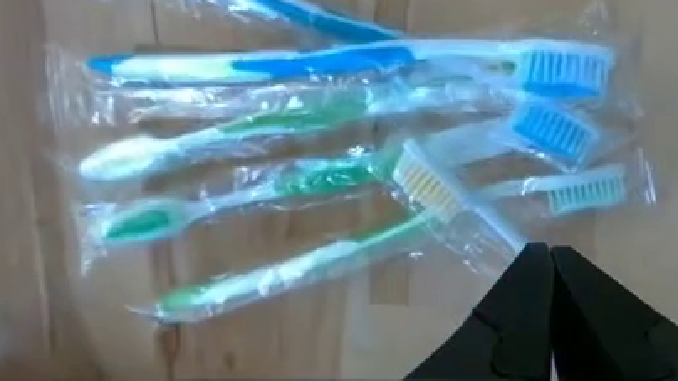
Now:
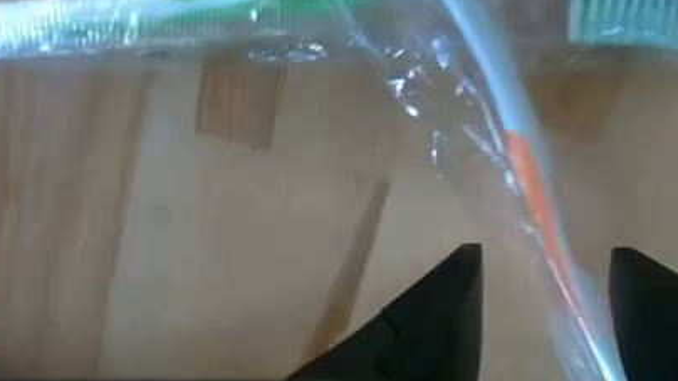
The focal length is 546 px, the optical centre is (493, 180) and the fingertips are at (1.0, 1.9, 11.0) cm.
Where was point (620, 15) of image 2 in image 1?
[573, 197]
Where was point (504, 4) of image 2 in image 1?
[509, 206]
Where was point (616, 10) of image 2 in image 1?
[570, 195]
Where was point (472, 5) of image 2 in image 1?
[491, 212]
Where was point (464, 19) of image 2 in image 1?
[490, 220]
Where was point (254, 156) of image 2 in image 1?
[401, 311]
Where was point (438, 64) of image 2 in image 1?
[486, 245]
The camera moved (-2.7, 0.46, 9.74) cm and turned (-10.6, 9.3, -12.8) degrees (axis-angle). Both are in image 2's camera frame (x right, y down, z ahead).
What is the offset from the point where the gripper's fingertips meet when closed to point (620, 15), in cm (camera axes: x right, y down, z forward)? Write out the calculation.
In image 1: (573, 197)
Lens distortion: small
With the camera's turn undone = (573, 197) rotated by (10.6, -9.3, 12.8) degrees = (490, 104)
Parallax in x = 490 - 620 = -130 px
Pixels from centre = 490 - 493 = -3 px
Depth = (focal length · move right - pixels from centre · move ahead) / parallax = (546 · (-2.7) - (-3) · 9.74) / (-130) = (-1474.2 - (-29.22)) / (-130) = -1444.98 / (-130) = 11.1 cm
Right of the camera = (x - centre x) · depth / focal length = (620 - 493) · 11.1 / 546 = 2.6 cm
Down from the camera = (y - centre y) · depth / focal length = (15 - 180) · 11.1 / 546 = -3.4 cm
Offset = (right, down, depth) - fingertips = (2.6, -3.4, 11.1) - (1.0, 1.9, 11.0) = (1.6, -5.3, 0.1) cm
Would closing now pinch that exact spot? no
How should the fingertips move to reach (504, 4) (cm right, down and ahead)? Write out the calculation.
In image 1: (509, 206)
Lens distortion: small
With the camera's turn undone = (509, 206) rotated by (10.6, -9.3, 12.8) degrees = (425, 98)
Parallax in y = 98 - 4 = 94 px
Pixels from centre = 98 - 180 = -82 px
Depth = (focal length · move down - pixels from centre · move ahead) / parallax = (546 · 0.46 - (-82) · 9.74) / 94 = (251.16 - (-798.68)) / 94 = 1049.84 / 94 = 11.2 cm
Right of the camera = (x - centre x) · depth / focal length = (504 - 493) · 11.2 / 546 = 0.2 cm
Down from the camera = (y - centre y) · depth / focal length = (4 - 180) · 11.2 / 546 = -3.6 cm
Offset = (right, down, depth) - fingertips = (0.2, -3.6, 11.2) - (1.0, 1.9, 11.0) = (-0.8, -5.5, 0.2) cm
Would closing now pinch that exact spot? no
